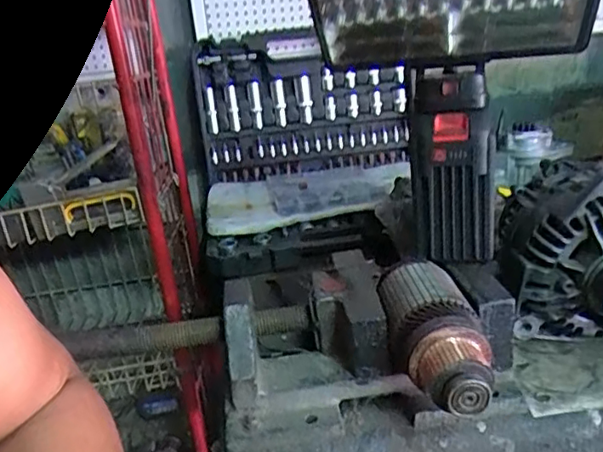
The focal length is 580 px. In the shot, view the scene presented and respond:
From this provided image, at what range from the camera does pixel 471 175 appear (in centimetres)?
51.6

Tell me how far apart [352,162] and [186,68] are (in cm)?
32.8

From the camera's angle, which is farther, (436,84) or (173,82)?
(173,82)

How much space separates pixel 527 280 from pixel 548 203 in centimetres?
7.7

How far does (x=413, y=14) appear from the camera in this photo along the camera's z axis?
47.1 centimetres

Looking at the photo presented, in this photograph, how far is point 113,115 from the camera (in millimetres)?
891

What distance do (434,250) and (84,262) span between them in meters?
0.756

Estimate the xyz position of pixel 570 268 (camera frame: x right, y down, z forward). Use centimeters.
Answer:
(24.5, 3.9, 53.2)

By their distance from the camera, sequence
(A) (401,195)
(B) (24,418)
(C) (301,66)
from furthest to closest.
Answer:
1. (C) (301,66)
2. (A) (401,195)
3. (B) (24,418)

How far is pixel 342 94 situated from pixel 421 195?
1.576 feet

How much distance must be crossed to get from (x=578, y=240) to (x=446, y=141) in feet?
0.492

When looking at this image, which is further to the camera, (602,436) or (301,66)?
(301,66)

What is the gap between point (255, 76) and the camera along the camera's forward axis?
38.36 inches

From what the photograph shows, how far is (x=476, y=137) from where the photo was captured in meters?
0.510

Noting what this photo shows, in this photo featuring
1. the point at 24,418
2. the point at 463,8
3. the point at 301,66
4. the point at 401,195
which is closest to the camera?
the point at 24,418

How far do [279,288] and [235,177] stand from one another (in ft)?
1.078

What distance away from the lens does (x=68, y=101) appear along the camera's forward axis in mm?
1004

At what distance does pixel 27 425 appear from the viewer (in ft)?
1.146

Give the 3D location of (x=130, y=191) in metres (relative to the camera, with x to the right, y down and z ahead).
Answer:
(-0.225, -0.045, 0.766)

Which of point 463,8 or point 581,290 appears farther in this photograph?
point 581,290

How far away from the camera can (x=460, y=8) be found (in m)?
0.456

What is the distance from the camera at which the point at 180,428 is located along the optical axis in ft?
3.324

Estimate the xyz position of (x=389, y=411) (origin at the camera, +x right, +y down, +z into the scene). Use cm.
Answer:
(7.6, 16.0, 50.4)
